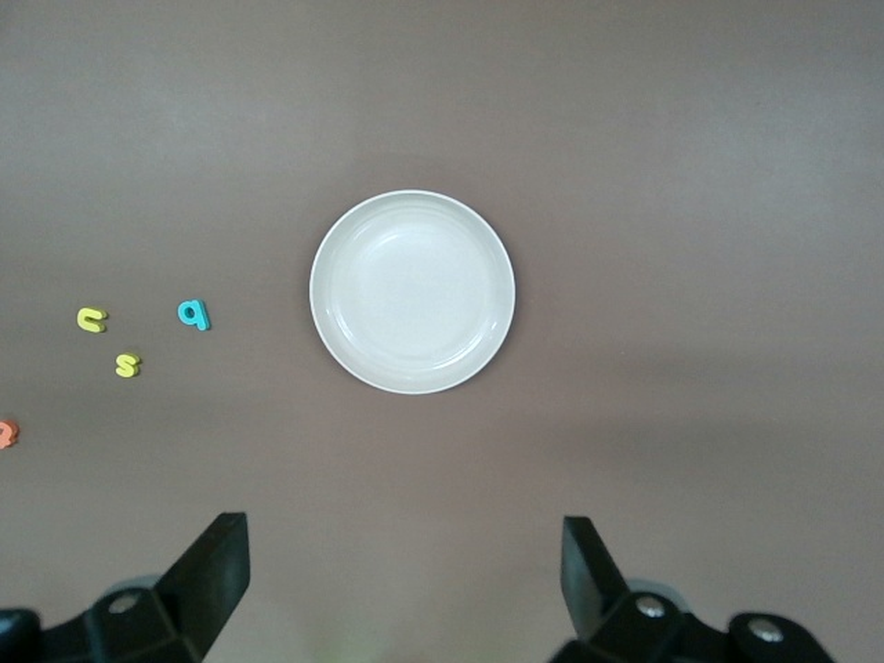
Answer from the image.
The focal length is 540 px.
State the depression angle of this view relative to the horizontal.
78°
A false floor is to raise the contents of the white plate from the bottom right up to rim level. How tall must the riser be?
0.6 inches
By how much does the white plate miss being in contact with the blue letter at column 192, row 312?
4.5 inches
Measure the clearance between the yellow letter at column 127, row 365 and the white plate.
7.7 inches
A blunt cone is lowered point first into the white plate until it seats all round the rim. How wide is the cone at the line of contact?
7.4 inches
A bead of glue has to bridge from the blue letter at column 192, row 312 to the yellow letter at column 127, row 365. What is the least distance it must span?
2.6 inches
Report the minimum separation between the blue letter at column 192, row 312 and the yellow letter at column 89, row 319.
3.0 inches
